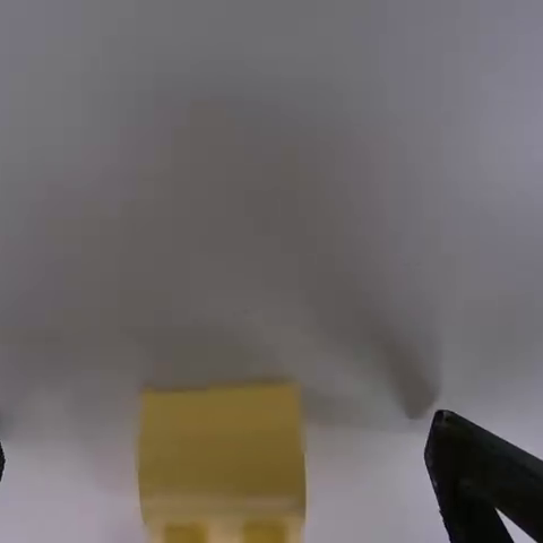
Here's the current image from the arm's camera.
the separate yellow block at (x=222, y=454) camera range: 9 cm.
